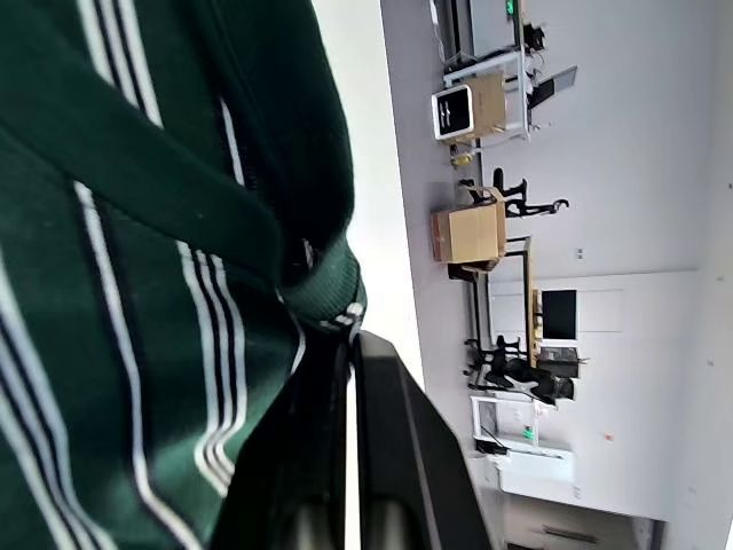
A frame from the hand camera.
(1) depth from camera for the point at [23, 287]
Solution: Around 9.9 centimeters.
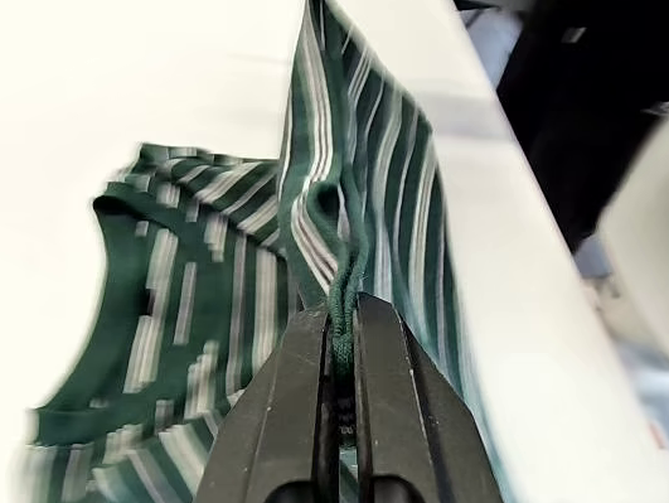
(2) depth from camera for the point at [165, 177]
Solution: Around 28.5 centimeters.
